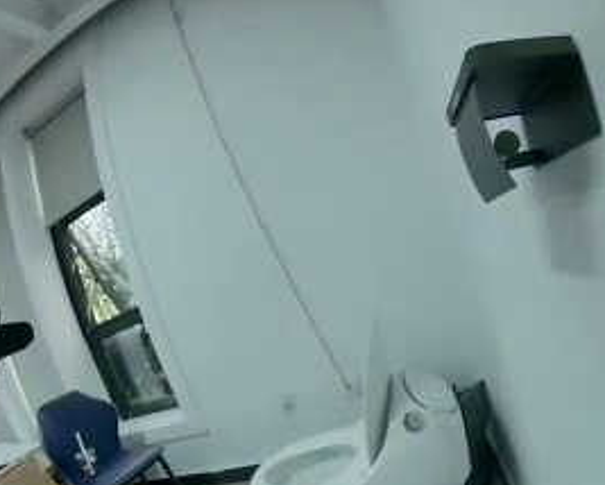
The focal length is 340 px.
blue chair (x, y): (94, 440)
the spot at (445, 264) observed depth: 1.36 m
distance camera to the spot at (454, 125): 0.43 m
